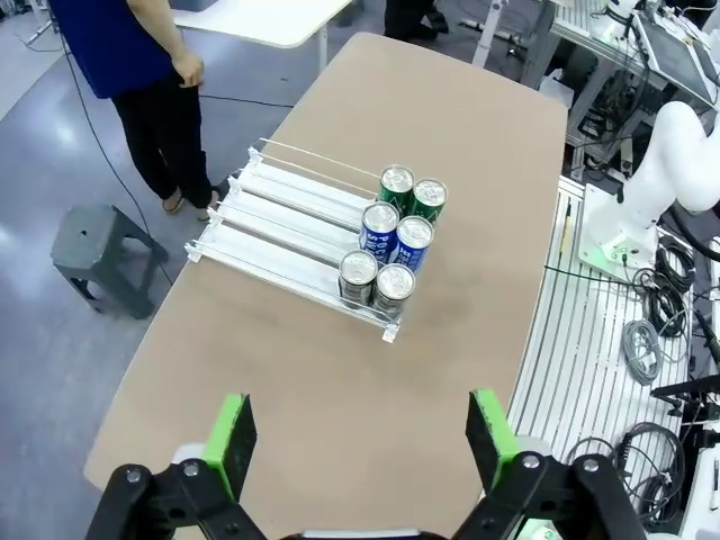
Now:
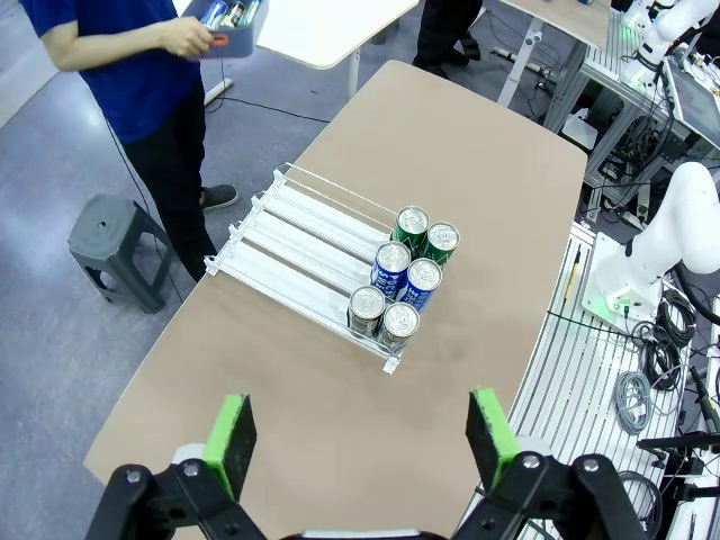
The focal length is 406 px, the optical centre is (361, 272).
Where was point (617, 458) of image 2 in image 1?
[632, 410]
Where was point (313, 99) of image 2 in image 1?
[284, 86]
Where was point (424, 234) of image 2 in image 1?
[410, 192]
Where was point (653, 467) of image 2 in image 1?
[669, 416]
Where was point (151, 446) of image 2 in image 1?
[149, 446]
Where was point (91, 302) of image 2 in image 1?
[81, 314]
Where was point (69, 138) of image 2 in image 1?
[43, 154]
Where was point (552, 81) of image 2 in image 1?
[523, 47]
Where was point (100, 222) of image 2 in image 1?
[81, 231]
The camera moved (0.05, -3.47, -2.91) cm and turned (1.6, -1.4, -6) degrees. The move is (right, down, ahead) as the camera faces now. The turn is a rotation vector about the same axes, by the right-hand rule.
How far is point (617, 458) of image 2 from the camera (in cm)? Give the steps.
Match in image 1: (632, 410)
Lens distortion: too large to triangulate
Depth by eye ≈ 74.1 cm
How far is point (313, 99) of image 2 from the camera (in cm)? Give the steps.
Match in image 1: (284, 86)
Lens distortion: too large to triangulate
Depth by eye ≈ 215.6 cm
